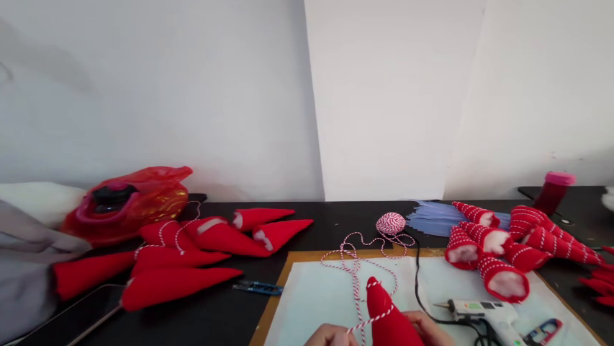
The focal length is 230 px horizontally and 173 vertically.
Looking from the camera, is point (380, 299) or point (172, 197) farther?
point (172, 197)

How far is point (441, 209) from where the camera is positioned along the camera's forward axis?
0.662 m

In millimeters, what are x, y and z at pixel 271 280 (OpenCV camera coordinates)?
(-61, 294, 541)

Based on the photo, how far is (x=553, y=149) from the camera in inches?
25.19

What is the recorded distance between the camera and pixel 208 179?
99.7 cm

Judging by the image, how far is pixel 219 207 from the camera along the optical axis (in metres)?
1.318

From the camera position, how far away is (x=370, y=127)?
2.562 ft

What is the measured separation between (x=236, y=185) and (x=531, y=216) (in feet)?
3.224

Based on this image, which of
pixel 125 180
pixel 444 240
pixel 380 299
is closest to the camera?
pixel 380 299

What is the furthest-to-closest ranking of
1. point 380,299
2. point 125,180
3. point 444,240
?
1. point 125,180
2. point 444,240
3. point 380,299

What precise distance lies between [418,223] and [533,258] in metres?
0.292

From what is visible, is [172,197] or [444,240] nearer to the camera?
[444,240]

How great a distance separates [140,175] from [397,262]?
0.805 metres

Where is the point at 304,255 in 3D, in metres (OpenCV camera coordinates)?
(0.004, 0.260, 0.587)

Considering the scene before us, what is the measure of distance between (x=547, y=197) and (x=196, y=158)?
4.051 feet

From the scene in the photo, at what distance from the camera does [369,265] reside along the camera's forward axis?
514 mm

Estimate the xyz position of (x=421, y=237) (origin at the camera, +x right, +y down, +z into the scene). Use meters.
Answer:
(0.307, 0.237, 0.568)

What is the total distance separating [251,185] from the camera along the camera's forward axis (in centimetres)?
93.1

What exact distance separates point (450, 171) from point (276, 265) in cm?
70.9

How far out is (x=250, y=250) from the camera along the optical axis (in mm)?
617

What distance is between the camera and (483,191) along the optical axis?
0.789 m

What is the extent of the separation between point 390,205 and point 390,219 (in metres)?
0.166
